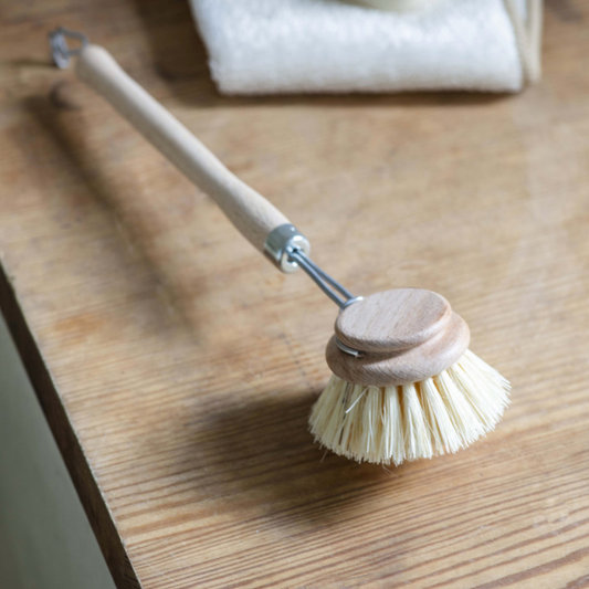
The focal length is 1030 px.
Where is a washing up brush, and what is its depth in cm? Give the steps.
Location: (371, 337)
Edges: (63, 29), (467, 443)
Span in the image = sqrt((467 - 63)^2 + (443 - 29)^2) = 578 px
Real span ≈ 16.9 cm
Depth = focal length * real span / span in the image = 1030 * 16.9 / 578 = 30.1 cm
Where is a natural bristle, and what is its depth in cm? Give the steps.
Location: (411, 414)
Edges: (312, 432), (506, 397)
Span in the image = sqrt((506 - 312)^2 + (432 - 397)^2) = 197 px
Real span ≈ 5.8 cm
Depth = focal length * real span / span in the image = 1030 * 5.8 / 197 = 30.3 cm
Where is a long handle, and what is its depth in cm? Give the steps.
Location: (191, 156)
Edges: (81, 50), (295, 264)
Span in the image = sqrt((295 - 81)^2 + (264 - 50)^2) = 303 px
Real span ≈ 11.2 cm
Depth = focal length * real span / span in the image = 1030 * 11.2 / 303 = 38.1 cm
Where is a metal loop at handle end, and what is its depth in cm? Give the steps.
Location: (63, 46)
Edges: (55, 64), (74, 31)
Span in the image = sqrt((74 - 55)^2 + (64 - 31)^2) = 38 px
Real span ≈ 1.8 cm
Depth = focal length * real span / span in the image = 1030 * 1.8 / 38 = 48.8 cm
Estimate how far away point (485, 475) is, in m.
0.313
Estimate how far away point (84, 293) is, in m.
0.374
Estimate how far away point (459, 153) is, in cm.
43.0
